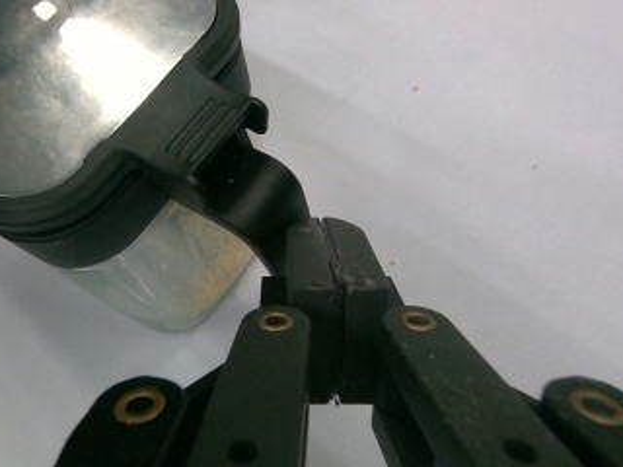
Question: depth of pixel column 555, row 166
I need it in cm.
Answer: 17.2cm.

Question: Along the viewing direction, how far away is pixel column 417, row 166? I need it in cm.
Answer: 17.7cm.

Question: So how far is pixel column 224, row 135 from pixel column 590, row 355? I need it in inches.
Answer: 5.2in.

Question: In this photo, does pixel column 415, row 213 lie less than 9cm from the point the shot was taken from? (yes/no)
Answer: No.

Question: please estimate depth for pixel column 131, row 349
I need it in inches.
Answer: 6.0in.

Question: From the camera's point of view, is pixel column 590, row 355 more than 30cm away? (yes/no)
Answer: No.

